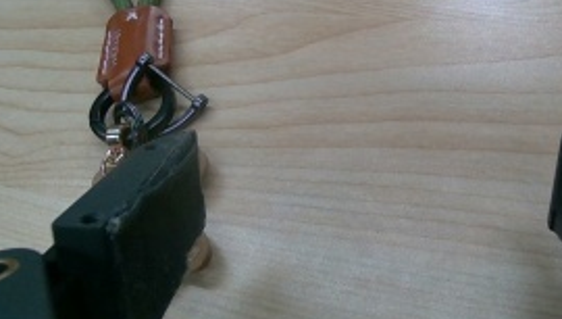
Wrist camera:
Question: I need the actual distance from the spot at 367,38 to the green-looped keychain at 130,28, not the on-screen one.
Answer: Straight line: 3.3 in.

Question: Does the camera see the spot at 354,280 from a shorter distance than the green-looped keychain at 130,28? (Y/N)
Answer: Y

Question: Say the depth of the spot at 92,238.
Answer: Around 2.6 in.

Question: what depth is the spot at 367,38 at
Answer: Looks like 6.0 in.

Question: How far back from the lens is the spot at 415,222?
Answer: Depth: 4.5 in.

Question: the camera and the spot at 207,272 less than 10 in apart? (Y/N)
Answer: Y

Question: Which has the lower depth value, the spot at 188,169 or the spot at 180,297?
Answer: The spot at 188,169 sits closer.

